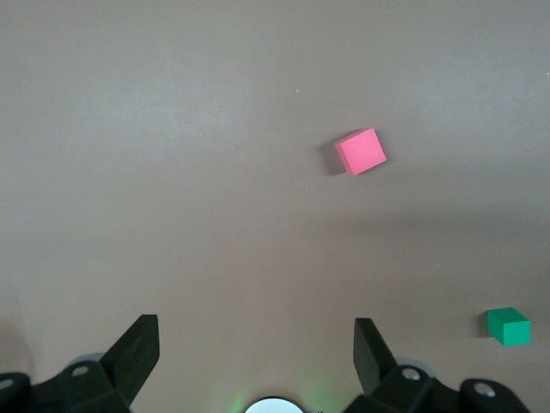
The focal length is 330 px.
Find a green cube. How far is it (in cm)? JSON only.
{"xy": [509, 326], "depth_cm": 62.5}
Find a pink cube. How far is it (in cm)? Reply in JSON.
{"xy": [359, 150], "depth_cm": 54.8}
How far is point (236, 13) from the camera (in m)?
0.56
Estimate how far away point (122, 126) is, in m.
0.61
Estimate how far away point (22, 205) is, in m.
0.64
